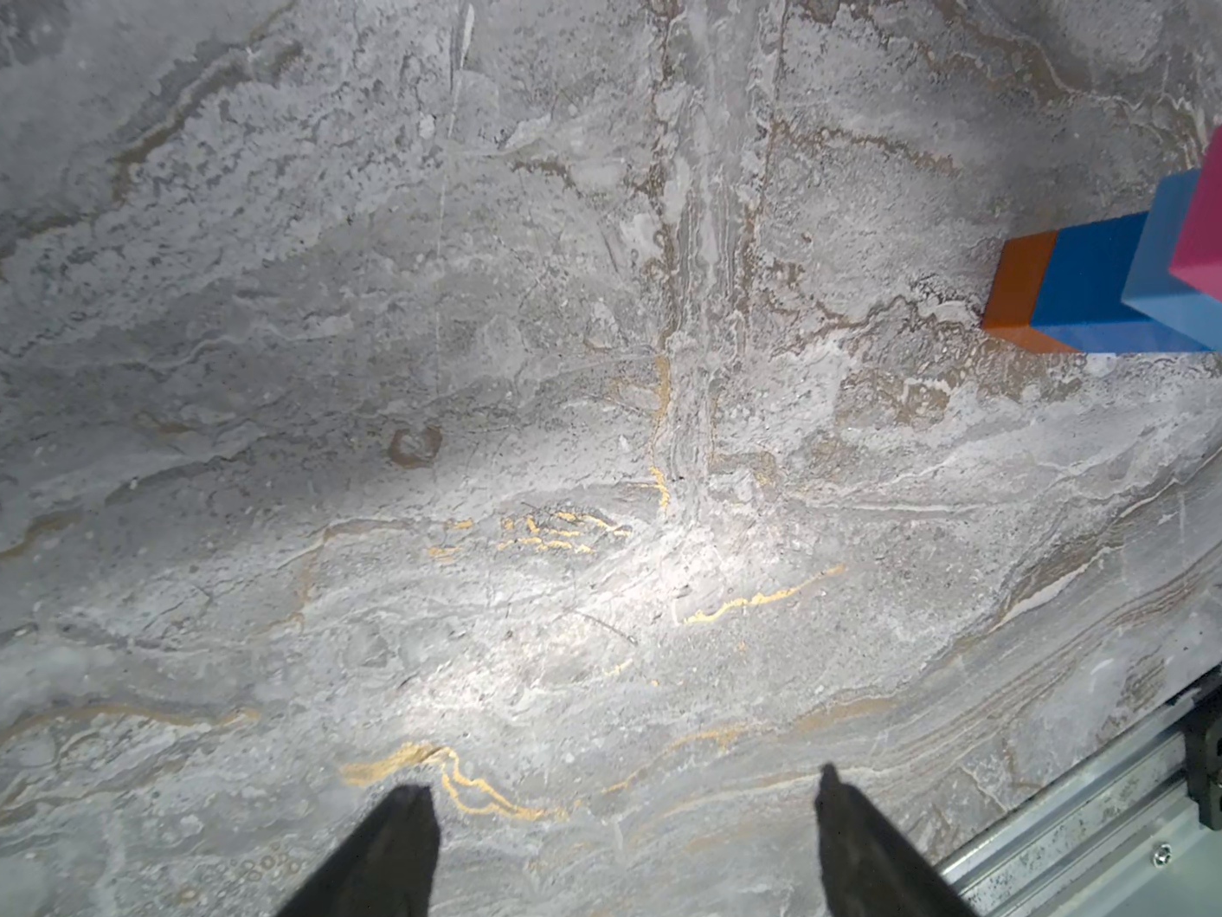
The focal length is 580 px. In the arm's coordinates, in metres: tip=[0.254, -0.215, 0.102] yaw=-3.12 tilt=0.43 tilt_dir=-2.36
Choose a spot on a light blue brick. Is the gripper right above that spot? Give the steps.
Light blue brick: at (1197, 313)
Going straight down, the gripper lands at: (535, 612)
Error right in the picture ≈ 0.162 m
Error up in the picture ≈ 0.083 m
Picture right, in the arm's axes = (cos(yaw), sin(yaw)) = (cos(-3.12), sin(-3.12)) = (-1.000, -0.022)
Picture up, in the arm's axes = (-sin(yaw), cos(yaw)) = (0.022, -1.000)
Move = error right × picture right + error up × picture up = 0.162 × (-1.000, -0.022) + 0.083 × (0.022, -1.000) = (-0.160, -0.087) m
Goal = tip + move = (0.254, -0.215) + (-0.160, -0.087) = (0.094, -0.302) m
Length of the move = √((-0.160)² + (-0.087)²) = 0.182 m
Lined up (within 0.02 m)? 0.182 ≥ 0.02, so no
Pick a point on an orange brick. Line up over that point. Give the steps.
Orange brick: at (1019, 287)
Going straight down, the gripper lands at: (535, 612)
Error right in the picture ≈ 0.168 m
Error up in the picture ≈ 0.097 m
Picture right, in the arm's axes = (cos(yaw), sin(yaw)) = (cos(-3.12), sin(-3.12)) = (-1.000, -0.022)
Picture up, in the arm's axes = (-sin(yaw), cos(yaw)) = (0.022, -1.000)
Move = error right × picture right + error up × picture up = 0.168 × (-1.000, -0.022) + 0.097 × (0.022, -1.000) = (-0.166, -0.101) m
Goal = tip + move = (0.254, -0.215) + (-0.166, -0.101) = (0.088, -0.316) m
Length of the move = √((-0.166)² + (-0.101)²) = 0.194 m
Lined up before the move (within 0.02 m)? 0.194 ≥ 0.02, so no
